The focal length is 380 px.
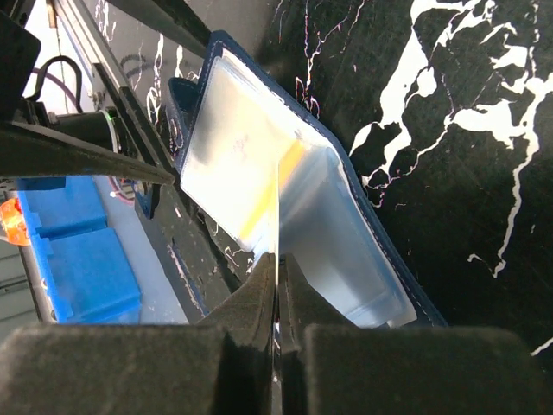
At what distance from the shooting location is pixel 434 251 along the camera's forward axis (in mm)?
131

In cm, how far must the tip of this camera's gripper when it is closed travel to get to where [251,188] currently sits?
5.0

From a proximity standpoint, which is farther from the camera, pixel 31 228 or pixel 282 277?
pixel 31 228

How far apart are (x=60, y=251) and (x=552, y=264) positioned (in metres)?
0.60

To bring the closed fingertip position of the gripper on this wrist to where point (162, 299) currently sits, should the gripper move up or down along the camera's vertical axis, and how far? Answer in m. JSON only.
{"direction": "down", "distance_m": 0.095}

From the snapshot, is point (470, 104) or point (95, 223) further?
point (95, 223)

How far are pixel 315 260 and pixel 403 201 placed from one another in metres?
0.05

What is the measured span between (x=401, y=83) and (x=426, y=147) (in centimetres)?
2.3

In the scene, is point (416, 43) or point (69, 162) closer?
point (416, 43)

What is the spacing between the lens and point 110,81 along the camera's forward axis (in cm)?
42.1

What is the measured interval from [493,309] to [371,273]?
46 millimetres

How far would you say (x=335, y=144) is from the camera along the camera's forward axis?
0.15 metres

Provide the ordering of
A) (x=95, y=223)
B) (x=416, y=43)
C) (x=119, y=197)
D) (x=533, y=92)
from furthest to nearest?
(x=95, y=223), (x=119, y=197), (x=416, y=43), (x=533, y=92)

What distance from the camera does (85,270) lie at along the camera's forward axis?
547 mm

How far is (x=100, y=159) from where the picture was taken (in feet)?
0.52

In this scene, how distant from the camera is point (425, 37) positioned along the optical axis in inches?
4.53

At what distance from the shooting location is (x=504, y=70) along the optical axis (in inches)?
3.92

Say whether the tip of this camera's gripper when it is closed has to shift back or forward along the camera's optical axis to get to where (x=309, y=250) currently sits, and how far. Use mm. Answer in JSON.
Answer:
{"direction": "forward", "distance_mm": 19}

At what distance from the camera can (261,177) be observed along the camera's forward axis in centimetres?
18.1

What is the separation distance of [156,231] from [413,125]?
0.34 metres

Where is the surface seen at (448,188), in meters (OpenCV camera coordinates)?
(0.056, -0.006, 0.121)

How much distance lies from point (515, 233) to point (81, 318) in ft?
1.77

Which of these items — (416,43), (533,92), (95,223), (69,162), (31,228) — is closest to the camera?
(533,92)

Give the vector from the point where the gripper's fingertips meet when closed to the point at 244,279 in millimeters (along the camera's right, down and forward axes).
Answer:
(-16, 31, 111)

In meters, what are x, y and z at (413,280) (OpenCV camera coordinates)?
(0.051, 0.027, 0.140)

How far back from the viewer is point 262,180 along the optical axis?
0.18 m

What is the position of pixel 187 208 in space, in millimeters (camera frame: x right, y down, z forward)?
(-79, 1, 334)
